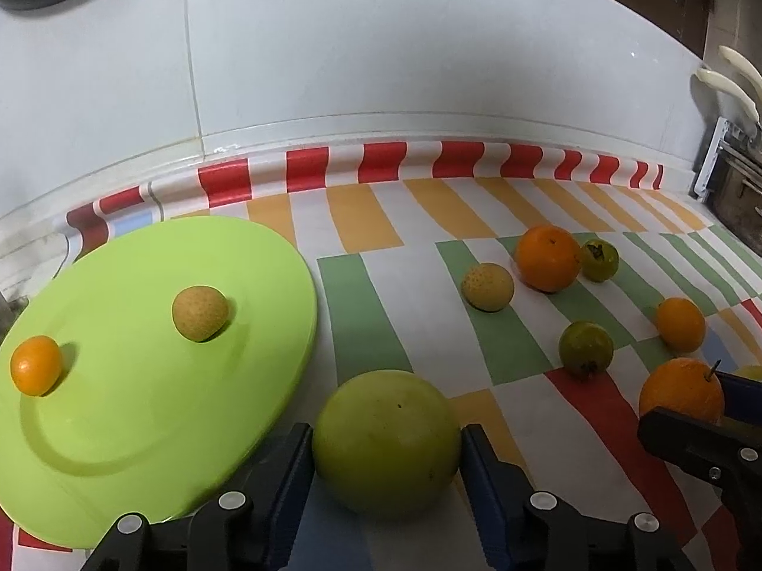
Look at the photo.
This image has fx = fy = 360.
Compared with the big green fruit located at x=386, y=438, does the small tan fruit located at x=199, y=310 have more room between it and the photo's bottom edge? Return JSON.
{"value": "yes"}
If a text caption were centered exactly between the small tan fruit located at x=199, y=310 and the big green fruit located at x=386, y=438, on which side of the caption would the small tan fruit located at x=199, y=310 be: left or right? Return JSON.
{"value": "left"}
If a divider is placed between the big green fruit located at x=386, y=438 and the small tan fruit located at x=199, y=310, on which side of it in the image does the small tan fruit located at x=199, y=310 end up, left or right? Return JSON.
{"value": "left"}
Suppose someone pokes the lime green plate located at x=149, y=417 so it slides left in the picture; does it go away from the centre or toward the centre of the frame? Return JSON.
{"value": "away from the centre"}
